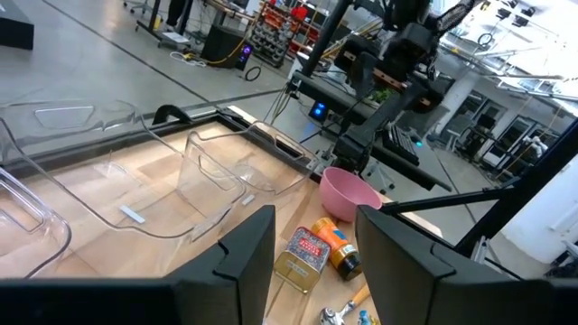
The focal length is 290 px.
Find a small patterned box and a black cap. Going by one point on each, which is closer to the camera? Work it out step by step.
Small patterned box: at (300, 263), depth ≈ 41.8 cm
Black cap: at (349, 270), depth ≈ 48.4 cm
Comparison: 41.8 < 48.4
Closer to the camera: small patterned box
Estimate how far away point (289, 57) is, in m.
5.601
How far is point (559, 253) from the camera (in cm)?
340.1
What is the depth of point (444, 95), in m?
0.483
